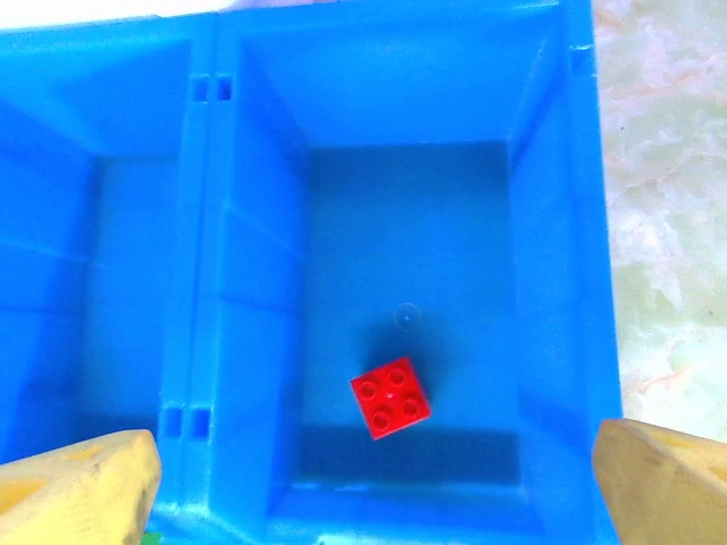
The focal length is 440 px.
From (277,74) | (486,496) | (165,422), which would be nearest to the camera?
(165,422)

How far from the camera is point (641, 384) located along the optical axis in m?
0.244

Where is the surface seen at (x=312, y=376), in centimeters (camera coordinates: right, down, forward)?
(-3.2, 6.2, 26.7)

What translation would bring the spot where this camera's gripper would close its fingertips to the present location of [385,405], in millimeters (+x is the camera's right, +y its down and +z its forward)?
(8, 30, 127)

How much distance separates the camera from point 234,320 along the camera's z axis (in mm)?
179

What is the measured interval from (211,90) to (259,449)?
15.7cm

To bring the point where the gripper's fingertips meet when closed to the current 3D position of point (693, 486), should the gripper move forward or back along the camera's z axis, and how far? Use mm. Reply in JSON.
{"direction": "back", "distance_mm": 28}

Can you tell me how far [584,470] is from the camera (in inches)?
5.92

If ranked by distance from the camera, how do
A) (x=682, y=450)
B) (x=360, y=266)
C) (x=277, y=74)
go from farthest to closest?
(x=360, y=266) > (x=277, y=74) > (x=682, y=450)

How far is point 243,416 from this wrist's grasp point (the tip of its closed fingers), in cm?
10.8

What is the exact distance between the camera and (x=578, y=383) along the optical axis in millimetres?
155

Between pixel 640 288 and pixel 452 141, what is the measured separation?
0.141 m

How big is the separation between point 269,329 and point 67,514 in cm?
14.7

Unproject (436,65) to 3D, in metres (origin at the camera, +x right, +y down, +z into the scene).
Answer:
(0.032, -0.096, 0.203)

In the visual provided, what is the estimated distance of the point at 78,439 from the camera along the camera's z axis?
0.927 feet

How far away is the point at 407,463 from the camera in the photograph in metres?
0.252

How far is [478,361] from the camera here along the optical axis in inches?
10.05

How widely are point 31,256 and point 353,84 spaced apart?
0.698ft

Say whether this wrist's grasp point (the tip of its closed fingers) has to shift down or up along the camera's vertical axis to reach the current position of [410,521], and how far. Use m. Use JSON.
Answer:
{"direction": "down", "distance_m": 0.078}

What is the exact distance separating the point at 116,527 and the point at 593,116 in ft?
0.604

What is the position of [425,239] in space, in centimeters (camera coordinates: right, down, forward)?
(3.6, -2.1, 27.1)

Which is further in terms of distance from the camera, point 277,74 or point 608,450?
point 277,74

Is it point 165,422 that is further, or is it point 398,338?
point 398,338

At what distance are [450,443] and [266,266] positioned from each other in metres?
0.143

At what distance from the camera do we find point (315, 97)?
23.0cm

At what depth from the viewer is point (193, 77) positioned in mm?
185

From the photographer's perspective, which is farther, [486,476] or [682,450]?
[486,476]
